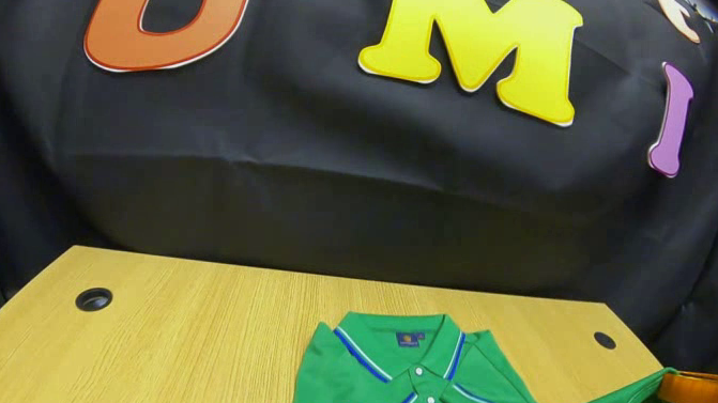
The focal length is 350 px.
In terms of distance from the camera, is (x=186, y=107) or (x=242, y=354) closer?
(x=242, y=354)

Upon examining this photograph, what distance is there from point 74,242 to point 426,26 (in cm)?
66.8

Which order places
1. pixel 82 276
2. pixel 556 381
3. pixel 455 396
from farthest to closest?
pixel 82 276
pixel 556 381
pixel 455 396

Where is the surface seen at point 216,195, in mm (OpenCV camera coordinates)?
(-191, -17, 439)

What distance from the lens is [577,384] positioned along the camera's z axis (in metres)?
0.314

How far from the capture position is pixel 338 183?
0.448 m

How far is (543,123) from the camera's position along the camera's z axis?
17.58 inches

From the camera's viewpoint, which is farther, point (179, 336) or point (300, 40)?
point (300, 40)

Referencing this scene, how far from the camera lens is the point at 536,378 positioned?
0.321 metres

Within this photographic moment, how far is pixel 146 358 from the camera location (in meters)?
0.254

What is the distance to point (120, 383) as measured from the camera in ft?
0.695

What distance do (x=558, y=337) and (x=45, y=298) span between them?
2.405 ft

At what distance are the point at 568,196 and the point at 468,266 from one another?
0.214m

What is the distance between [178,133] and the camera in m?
0.411

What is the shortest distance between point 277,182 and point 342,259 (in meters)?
0.157

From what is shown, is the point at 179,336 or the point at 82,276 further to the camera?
the point at 82,276

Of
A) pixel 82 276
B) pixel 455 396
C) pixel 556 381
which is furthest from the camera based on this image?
pixel 82 276

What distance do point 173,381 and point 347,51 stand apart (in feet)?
1.534

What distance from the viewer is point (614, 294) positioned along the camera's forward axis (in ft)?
1.805

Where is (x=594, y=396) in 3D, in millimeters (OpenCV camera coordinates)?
(315, 250, 292)

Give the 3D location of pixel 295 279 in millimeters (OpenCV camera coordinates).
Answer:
(-90, 125, 467)

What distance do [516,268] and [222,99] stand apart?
20.59 inches

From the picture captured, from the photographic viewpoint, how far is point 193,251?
1.524 feet
